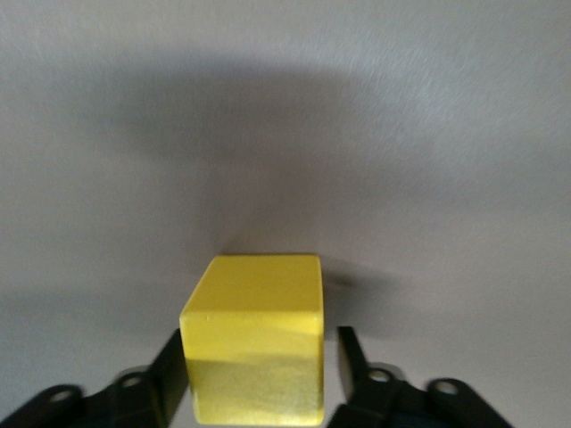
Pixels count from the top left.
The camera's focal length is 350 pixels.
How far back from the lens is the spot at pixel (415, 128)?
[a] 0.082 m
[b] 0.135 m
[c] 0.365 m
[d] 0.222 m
[b] 0.135 m

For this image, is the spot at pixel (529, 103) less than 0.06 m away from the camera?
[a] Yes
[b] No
[b] No

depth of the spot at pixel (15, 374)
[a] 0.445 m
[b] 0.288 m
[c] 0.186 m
[c] 0.186 m

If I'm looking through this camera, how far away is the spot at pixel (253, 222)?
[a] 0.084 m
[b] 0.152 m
[b] 0.152 m

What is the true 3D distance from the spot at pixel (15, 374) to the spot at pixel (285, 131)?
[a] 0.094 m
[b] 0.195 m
[b] 0.195 m

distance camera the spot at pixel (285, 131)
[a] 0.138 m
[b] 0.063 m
[a] 0.138 m

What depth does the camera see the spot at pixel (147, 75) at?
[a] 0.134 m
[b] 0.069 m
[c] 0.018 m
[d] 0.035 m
[a] 0.134 m

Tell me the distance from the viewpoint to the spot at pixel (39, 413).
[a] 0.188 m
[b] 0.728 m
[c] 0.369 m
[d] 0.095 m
[d] 0.095 m

